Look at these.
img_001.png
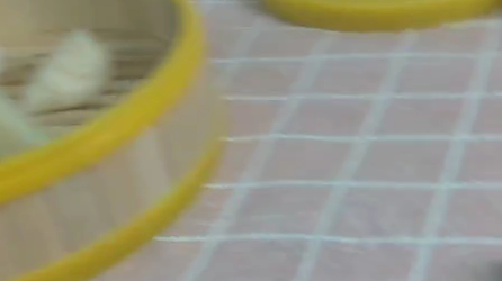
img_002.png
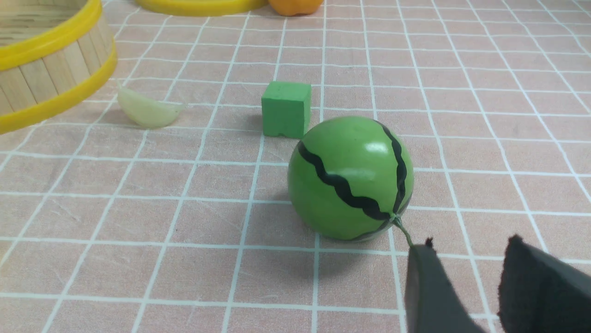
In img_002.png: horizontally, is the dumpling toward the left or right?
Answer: Left.
